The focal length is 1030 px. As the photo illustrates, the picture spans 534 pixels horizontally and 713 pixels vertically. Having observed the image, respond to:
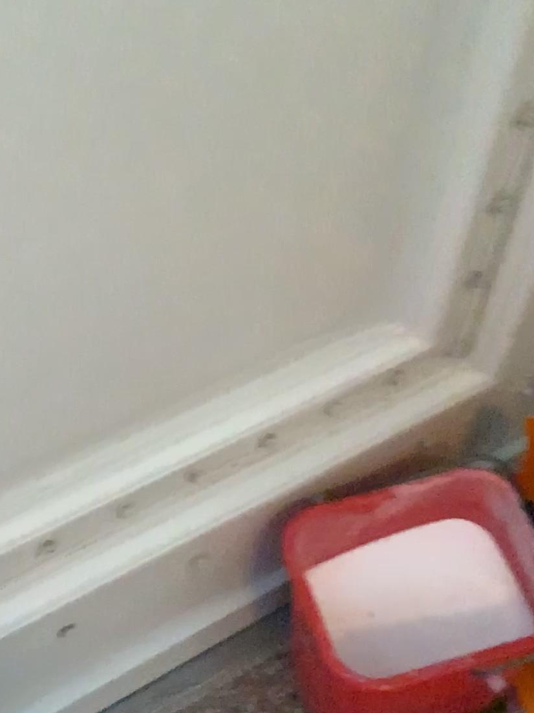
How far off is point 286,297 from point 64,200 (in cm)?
30

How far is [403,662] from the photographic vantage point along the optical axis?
3.71 feet

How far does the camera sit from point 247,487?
1.13 m

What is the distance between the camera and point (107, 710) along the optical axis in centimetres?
128

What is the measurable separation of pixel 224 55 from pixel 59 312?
0.24 metres

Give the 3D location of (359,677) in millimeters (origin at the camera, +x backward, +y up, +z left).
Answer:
(-1094, -344, -100)

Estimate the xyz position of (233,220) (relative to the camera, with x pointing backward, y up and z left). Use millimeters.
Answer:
(-854, 112, 28)

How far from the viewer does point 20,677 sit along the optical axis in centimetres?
115

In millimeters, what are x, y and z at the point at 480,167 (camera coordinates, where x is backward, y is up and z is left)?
(-982, 177, -201)

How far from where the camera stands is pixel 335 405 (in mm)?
1145

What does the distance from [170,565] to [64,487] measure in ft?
0.82

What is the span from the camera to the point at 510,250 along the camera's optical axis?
1.11 metres

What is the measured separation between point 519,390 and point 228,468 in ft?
1.61

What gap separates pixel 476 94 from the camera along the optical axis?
0.92 metres

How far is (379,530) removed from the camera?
1241 mm

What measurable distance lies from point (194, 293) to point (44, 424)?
18 cm

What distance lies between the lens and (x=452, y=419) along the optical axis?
4.44ft
